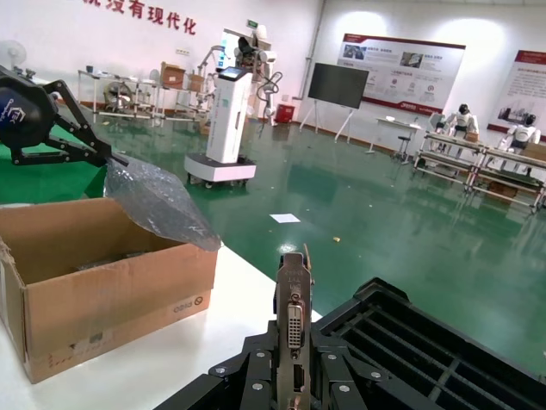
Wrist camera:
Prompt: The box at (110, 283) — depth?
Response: 49.7 cm.

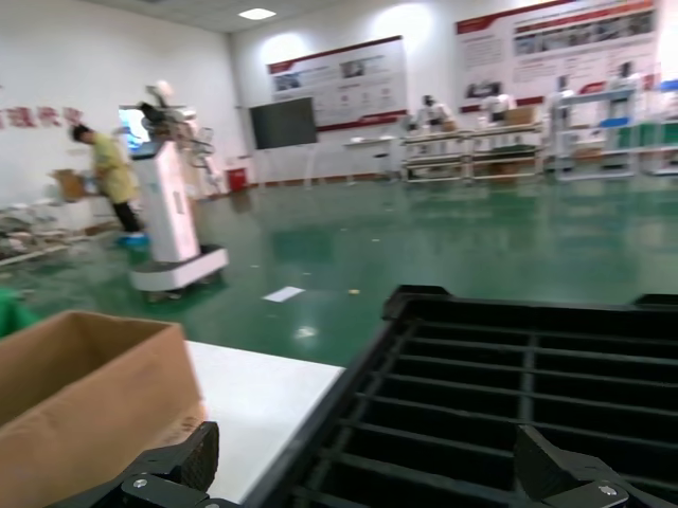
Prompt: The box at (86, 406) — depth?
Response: 42.7 cm.

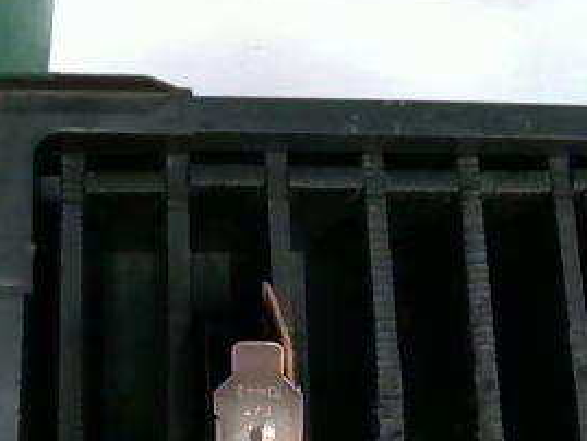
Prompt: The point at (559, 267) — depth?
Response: 35.9 cm.

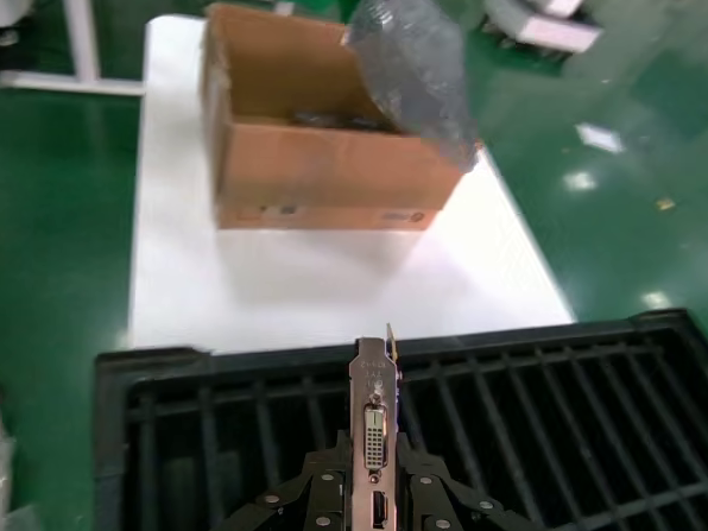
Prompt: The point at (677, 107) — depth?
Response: 337.3 cm.

